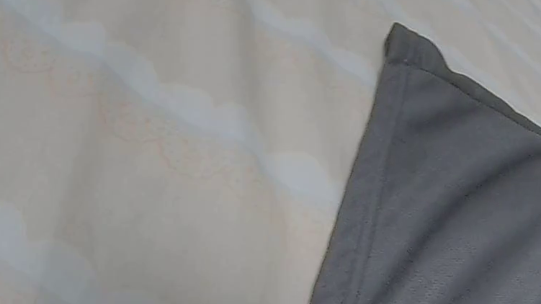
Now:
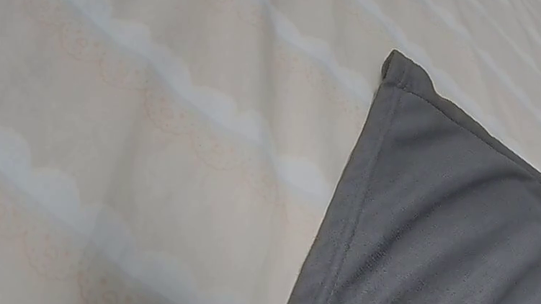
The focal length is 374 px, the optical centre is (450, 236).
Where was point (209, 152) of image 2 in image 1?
[183, 159]
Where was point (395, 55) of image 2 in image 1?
[398, 28]
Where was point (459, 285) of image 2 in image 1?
[506, 287]
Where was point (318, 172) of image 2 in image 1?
[320, 170]
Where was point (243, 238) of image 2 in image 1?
[234, 260]
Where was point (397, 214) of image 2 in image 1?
[423, 210]
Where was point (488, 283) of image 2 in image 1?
[538, 280]
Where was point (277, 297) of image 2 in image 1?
out of view
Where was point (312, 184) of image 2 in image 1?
[315, 184]
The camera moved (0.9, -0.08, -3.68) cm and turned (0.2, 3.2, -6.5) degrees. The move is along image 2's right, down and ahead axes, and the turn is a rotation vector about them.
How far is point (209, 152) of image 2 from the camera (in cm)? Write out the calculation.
Same point in image 1: (183, 159)
Lens distortion: too large to triangulate
Estimated depth ≈ 14.6 cm
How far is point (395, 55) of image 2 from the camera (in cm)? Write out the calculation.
Same point in image 1: (398, 28)
Lens distortion: too large to triangulate
Estimated depth ≈ 23.8 cm
